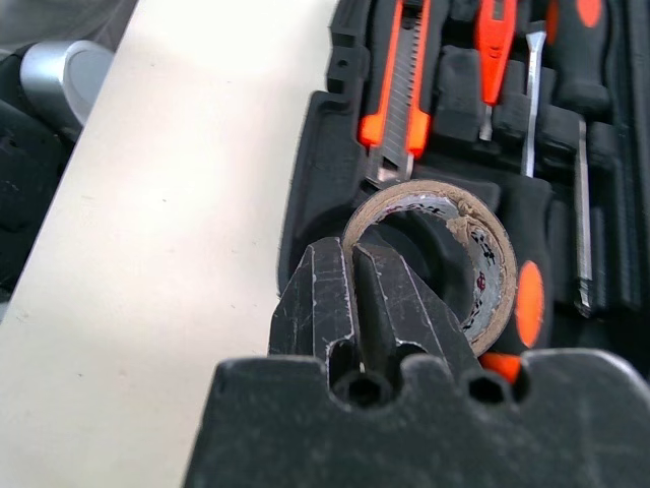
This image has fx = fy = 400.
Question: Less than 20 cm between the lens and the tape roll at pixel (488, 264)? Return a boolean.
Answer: True

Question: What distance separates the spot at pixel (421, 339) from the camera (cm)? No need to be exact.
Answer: Estimated at 6 cm.

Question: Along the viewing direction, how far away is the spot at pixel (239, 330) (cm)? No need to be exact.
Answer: 16 cm from the camera.

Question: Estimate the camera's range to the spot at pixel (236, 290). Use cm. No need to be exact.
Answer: 16 cm, roughly.

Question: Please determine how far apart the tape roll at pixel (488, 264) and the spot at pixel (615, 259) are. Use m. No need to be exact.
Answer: Around 0.07 m, point to point.

